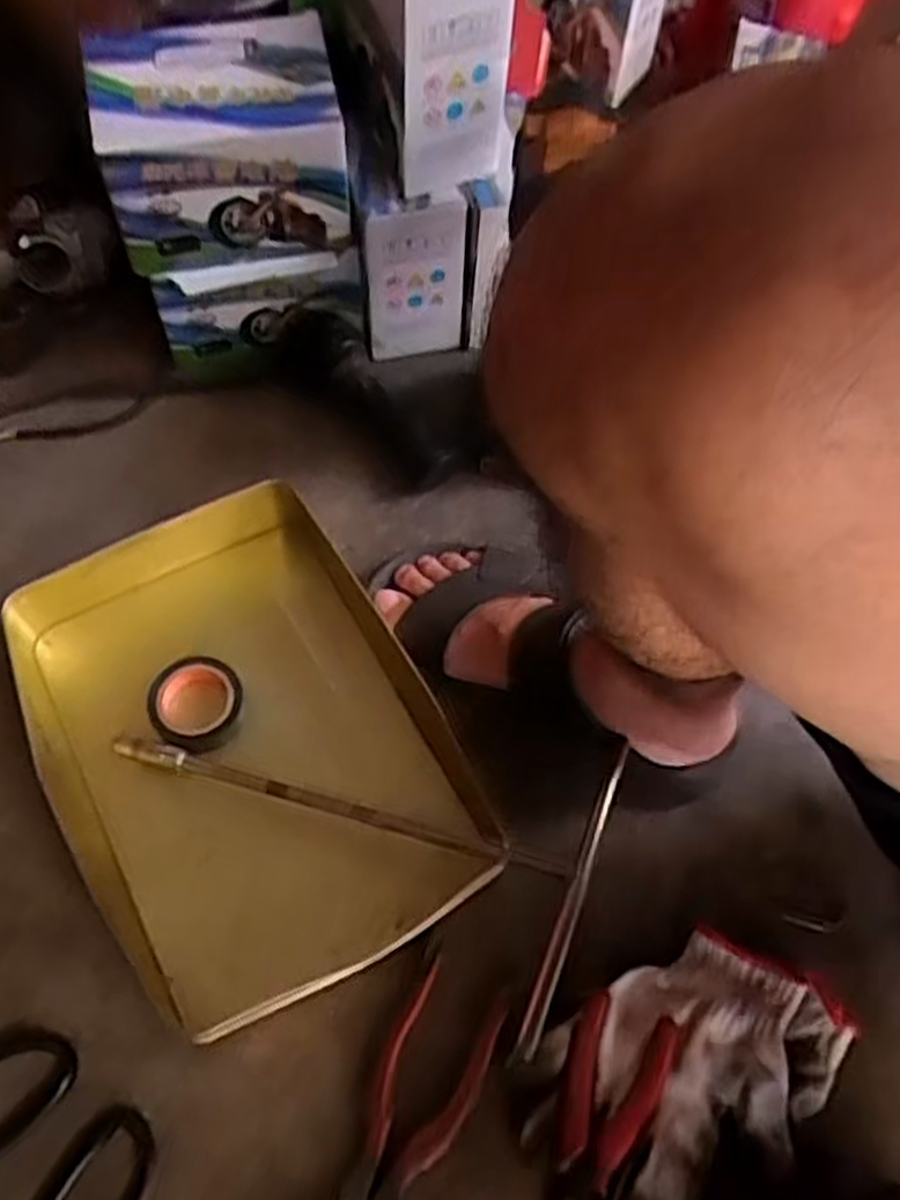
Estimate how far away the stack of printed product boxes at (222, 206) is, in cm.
67.8
